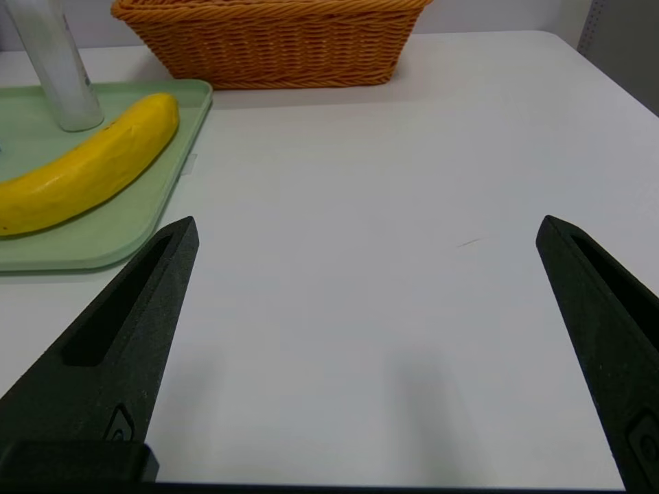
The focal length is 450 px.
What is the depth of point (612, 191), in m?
0.304
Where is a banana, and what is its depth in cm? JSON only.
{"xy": [64, 175], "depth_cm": 28.0}
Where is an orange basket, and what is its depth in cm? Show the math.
Location: (272, 42)
Edges: (146, 44), (404, 44)
Size in the image = 404 − 146 = 258 px
Real size ≈ 23.9 cm
Depth = focal length × real size / size in the image = 450 × 23.9 / 258 = 41.7 cm
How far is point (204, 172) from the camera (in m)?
0.336
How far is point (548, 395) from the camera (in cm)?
19.7
